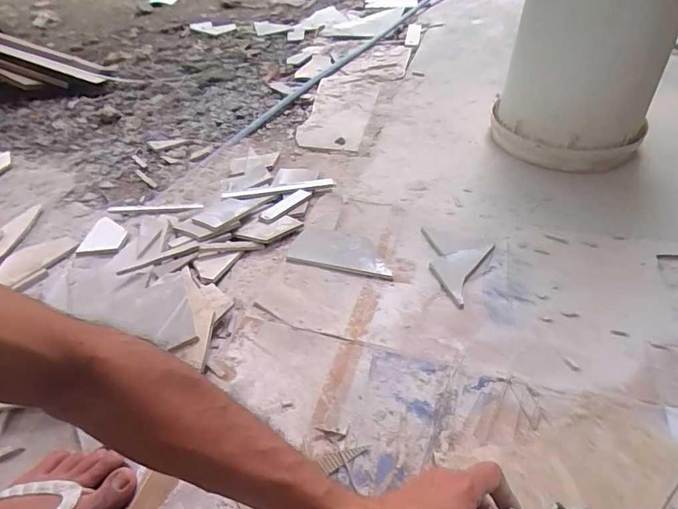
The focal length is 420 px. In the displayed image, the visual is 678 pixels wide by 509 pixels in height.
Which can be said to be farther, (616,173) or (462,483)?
(616,173)

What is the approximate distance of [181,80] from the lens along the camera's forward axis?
145.0 cm

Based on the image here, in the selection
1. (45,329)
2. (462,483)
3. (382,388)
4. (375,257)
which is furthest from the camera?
(375,257)

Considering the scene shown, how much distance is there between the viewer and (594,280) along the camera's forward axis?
669mm

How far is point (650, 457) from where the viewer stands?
17.89 inches

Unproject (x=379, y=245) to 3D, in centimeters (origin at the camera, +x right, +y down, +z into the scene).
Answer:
(7.3, -1.6, 76.6)

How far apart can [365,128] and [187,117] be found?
53.5cm

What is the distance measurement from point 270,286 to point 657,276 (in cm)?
60.8

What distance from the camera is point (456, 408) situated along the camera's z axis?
0.521 metres

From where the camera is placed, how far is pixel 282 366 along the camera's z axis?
0.576 metres

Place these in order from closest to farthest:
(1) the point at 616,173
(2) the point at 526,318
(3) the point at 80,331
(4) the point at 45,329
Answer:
1. (4) the point at 45,329
2. (3) the point at 80,331
3. (2) the point at 526,318
4. (1) the point at 616,173

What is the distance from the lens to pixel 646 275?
665mm

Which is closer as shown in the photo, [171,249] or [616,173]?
[171,249]

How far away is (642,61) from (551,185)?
0.271 meters

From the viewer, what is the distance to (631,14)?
0.732 m

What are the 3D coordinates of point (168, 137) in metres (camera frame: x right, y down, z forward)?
(-0.463, -0.317, 1.148)

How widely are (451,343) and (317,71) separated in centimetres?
114.9

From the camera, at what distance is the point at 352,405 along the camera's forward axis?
53.3 centimetres

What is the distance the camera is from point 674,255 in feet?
2.227

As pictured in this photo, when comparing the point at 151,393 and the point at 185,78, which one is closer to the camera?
the point at 151,393

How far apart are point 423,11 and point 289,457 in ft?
7.424

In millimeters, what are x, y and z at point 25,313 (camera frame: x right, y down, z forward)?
(-197, 37, 266)

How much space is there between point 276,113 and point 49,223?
2.117ft
